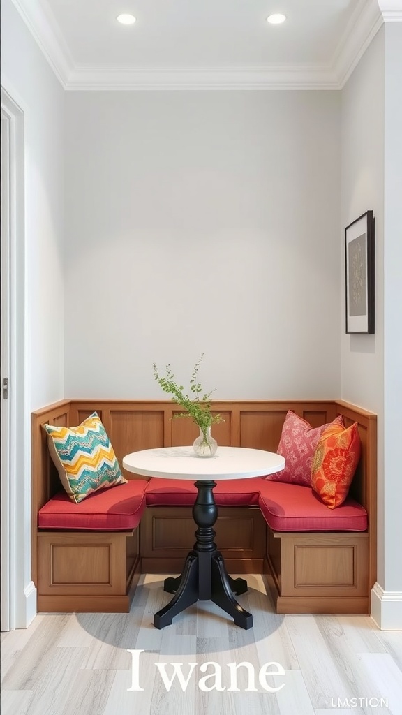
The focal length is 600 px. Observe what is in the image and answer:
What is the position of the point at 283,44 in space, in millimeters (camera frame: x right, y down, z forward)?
(455, -1738, 3348)

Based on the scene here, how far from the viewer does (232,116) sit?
12.1 feet

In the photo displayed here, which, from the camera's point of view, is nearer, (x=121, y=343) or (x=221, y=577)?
(x=221, y=577)

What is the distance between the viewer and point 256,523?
3449mm

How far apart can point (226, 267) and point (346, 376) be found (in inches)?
38.5

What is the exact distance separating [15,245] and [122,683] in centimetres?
192

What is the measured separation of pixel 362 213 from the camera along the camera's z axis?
321 centimetres

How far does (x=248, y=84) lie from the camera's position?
12.0ft

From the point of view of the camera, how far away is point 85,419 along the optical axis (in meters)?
3.58

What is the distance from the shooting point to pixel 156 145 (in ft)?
12.1

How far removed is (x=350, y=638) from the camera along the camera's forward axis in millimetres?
2682

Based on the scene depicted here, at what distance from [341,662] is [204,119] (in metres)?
3.02

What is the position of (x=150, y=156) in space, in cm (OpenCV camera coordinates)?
(-31, -124, 370)

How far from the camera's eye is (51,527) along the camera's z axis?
9.70 ft

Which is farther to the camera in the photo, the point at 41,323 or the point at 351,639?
the point at 41,323

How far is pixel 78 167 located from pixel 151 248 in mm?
664

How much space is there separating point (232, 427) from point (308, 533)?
0.93 m

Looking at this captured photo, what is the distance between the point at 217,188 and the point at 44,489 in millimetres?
2028

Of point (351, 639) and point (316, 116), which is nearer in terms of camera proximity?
point (351, 639)

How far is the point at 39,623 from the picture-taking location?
9.33ft

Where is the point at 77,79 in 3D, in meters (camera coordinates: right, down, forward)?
(-0.74, -1.68, 3.64)
